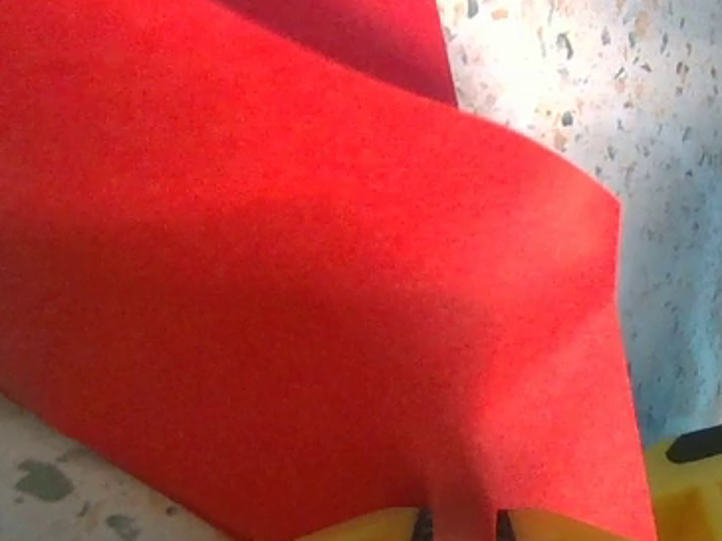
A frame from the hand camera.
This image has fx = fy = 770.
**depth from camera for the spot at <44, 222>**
60 mm

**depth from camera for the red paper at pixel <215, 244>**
67 mm

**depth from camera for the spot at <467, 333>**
85 mm

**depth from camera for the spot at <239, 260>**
68 mm

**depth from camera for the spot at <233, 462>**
76 mm

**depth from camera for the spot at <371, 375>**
80 mm

